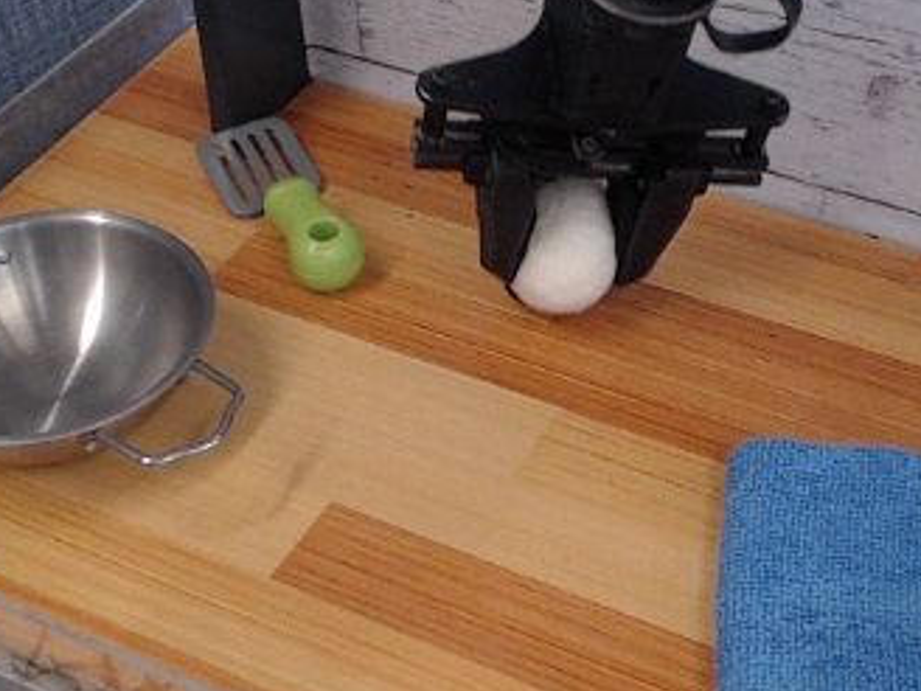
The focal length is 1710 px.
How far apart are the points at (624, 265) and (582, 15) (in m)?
0.095
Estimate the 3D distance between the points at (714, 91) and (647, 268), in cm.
6.0
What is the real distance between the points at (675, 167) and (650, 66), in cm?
3.9
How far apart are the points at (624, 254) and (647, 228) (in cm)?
2.0
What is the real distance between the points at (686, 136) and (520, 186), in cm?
4.8
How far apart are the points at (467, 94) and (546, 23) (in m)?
0.037
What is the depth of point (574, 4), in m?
0.436
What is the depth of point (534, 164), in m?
0.463
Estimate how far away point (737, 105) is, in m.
0.465
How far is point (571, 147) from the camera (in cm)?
47.0
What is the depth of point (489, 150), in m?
0.463
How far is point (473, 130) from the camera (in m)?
0.466
